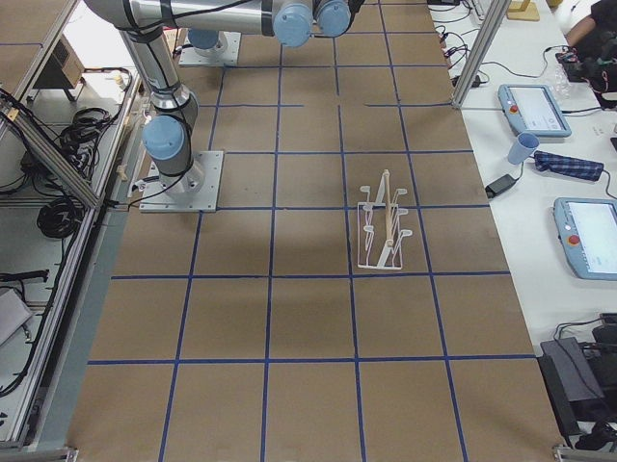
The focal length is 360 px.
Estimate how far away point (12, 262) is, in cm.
179.3
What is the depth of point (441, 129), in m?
1.352
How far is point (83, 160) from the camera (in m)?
2.089
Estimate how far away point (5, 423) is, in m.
1.449
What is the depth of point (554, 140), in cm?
141.6
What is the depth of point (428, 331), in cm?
97.8
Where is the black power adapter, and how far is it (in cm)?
(492, 190), 127.2 cm
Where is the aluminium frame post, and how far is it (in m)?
(472, 77), 1.276 m
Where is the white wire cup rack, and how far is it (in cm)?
(379, 221), 114.6 cm
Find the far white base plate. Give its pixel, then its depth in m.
(227, 51), 1.569 m
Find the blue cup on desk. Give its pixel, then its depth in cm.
(525, 142), 131.3 cm
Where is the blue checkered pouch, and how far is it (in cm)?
(544, 161), 133.0 cm
